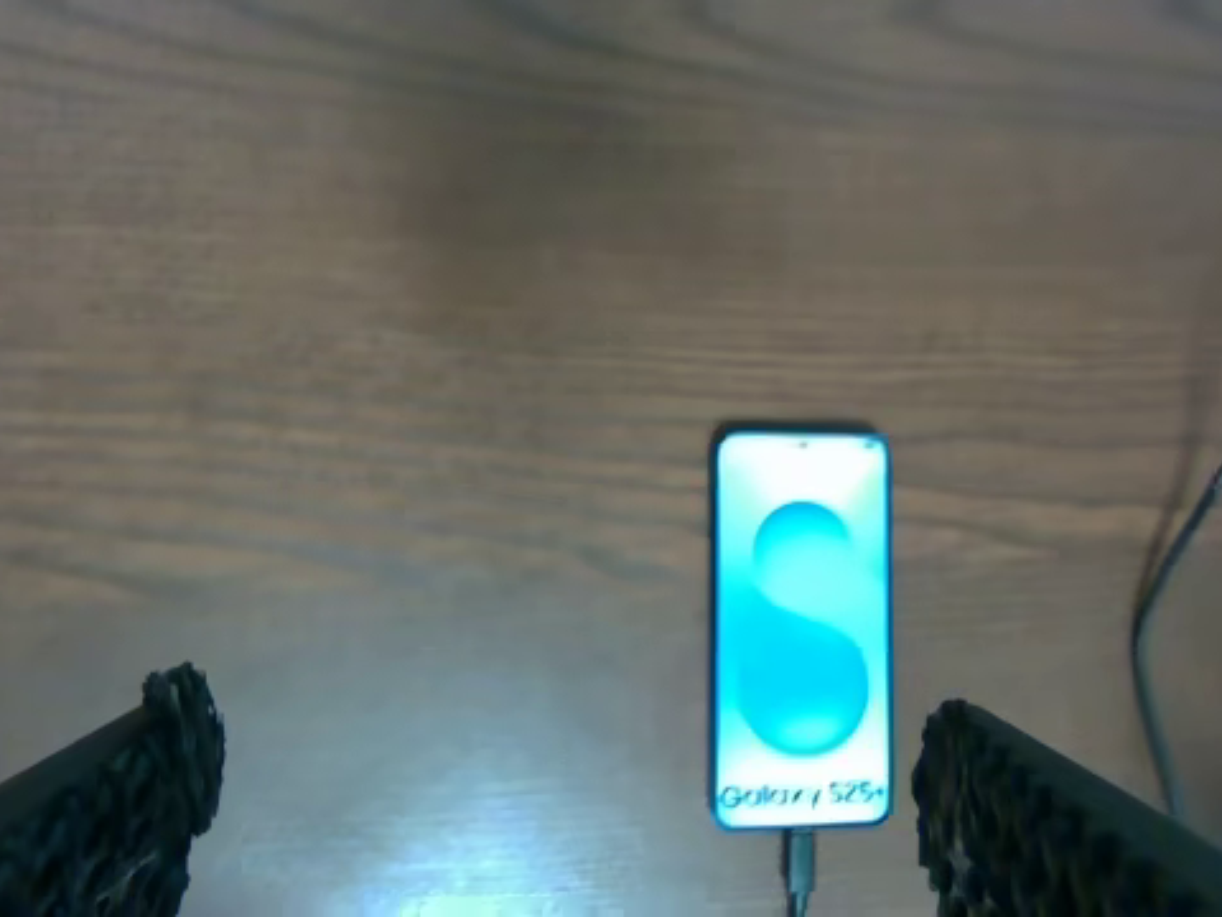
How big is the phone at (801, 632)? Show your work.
Actual span ≈ 16.0 cm
Edges: (801, 426), (801, 826)
Span in the image = 826 - 426 = 400 px
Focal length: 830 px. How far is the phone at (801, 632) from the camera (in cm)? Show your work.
Distance from the camera = focal length · actual span / span in the image = 830 · 16.0 / 400 = 33.2 cm
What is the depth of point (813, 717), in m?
0.330
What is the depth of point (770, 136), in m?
0.353
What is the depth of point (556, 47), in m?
0.342
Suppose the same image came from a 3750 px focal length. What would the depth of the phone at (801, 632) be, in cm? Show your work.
Distance from the camera = focal length · actual span / span in the image = 3750 · 16.0 / 400 = 150.0 cm
